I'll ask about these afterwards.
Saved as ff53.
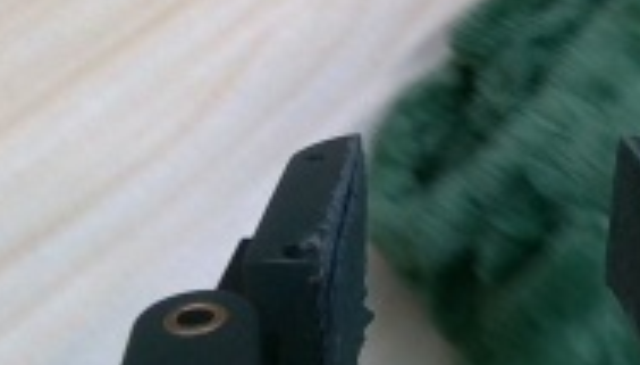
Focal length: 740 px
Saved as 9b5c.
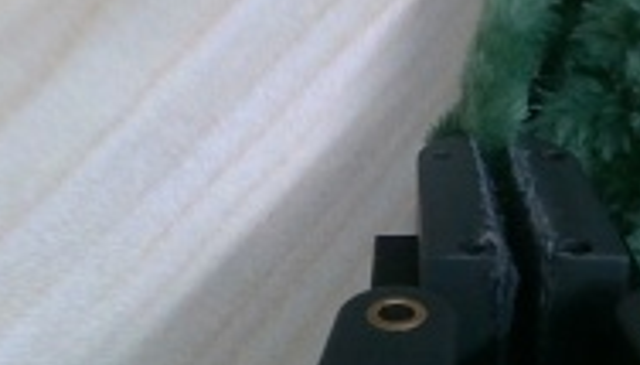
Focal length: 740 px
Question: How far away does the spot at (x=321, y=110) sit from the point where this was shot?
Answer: 13.3 centimetres.

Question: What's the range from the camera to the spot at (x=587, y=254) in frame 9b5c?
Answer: 7.1 centimetres.

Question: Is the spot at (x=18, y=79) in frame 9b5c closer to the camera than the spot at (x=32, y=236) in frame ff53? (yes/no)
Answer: Yes.

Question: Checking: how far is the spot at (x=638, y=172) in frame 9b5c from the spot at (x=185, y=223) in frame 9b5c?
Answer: 7.1 centimetres.

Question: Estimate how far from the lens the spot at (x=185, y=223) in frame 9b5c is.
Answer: 12.4 centimetres.

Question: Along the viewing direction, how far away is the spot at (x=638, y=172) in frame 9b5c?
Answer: 8.6 centimetres.

